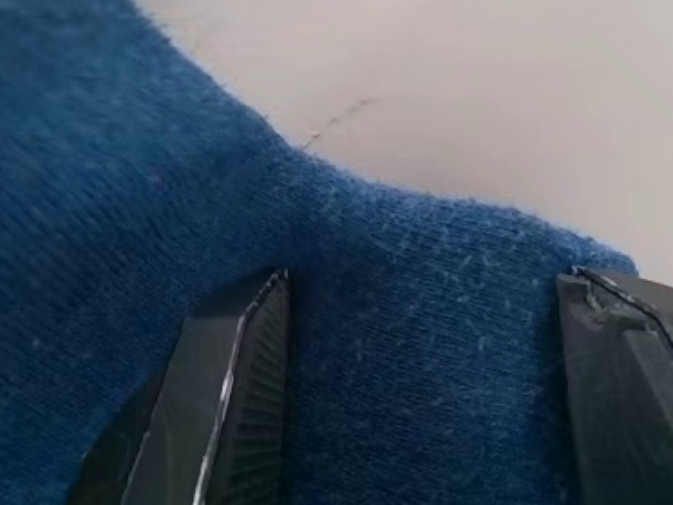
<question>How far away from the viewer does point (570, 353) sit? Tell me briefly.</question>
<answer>I'd estimate 87 millimeters.</answer>
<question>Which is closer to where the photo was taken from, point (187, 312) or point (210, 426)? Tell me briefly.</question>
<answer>Point (210, 426) is closest.</answer>
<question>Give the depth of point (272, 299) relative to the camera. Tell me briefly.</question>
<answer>87 millimeters from the camera.</answer>
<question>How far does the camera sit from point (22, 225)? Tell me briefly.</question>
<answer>It's about 79 millimeters away.</answer>
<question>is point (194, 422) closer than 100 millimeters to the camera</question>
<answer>Yes</answer>
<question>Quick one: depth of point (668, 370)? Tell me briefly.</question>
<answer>It's about 67 millimeters away.</answer>
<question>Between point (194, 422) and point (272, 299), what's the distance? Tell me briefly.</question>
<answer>Approximately 24 millimeters.</answer>
